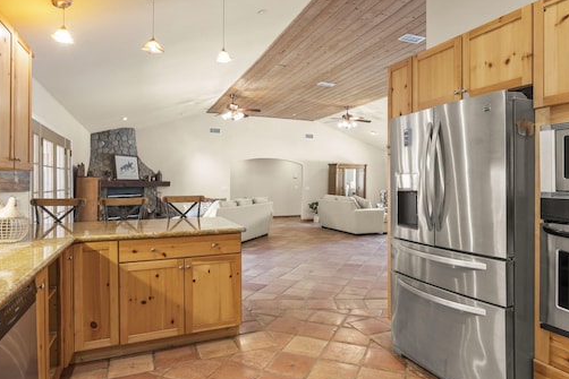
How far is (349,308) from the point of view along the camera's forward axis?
381 centimetres

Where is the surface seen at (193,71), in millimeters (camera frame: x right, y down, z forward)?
(-1292, -1675, 5383)

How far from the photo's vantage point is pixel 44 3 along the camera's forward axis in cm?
249

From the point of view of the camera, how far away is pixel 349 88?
7.16 m

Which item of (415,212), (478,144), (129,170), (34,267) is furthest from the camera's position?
(129,170)

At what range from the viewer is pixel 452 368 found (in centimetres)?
226

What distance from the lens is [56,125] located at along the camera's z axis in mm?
5308

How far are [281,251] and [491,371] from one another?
4818 mm

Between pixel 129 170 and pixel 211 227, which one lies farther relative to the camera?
pixel 129 170

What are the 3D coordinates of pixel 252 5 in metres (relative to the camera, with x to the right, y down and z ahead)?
(-0.29, -1.69, 3.45)

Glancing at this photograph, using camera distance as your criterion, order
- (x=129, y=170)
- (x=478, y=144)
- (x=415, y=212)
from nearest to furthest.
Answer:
1. (x=478, y=144)
2. (x=415, y=212)
3. (x=129, y=170)

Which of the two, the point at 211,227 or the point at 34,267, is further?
the point at 211,227

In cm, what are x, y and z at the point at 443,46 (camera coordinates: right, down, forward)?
(110, -98, 258)

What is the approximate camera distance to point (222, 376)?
255 cm

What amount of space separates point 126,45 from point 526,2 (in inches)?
132

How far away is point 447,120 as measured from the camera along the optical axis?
7.57ft

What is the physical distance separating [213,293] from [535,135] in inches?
94.8

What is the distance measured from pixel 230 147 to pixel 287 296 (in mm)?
7501

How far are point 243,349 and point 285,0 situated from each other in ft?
10.1

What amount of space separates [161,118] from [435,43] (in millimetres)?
7642

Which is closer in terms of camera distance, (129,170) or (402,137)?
(402,137)

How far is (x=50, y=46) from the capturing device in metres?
3.29

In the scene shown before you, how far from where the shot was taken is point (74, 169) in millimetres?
7352
